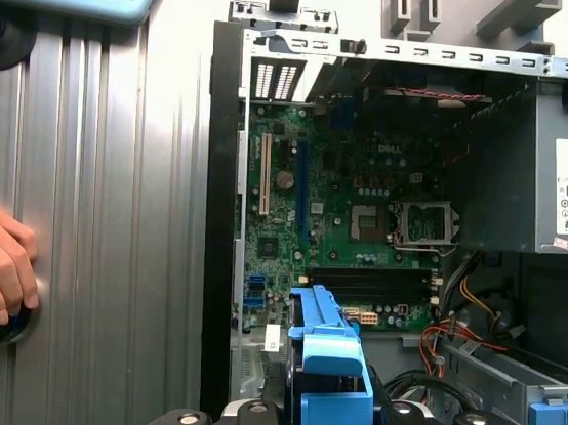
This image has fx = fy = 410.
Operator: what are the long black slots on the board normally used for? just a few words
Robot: holding ram sticks
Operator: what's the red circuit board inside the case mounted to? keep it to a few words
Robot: the board is green, not red
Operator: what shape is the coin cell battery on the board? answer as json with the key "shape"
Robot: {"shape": "round"}
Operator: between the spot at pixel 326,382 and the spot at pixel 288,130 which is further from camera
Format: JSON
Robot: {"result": "spot at pixel 288,130"}
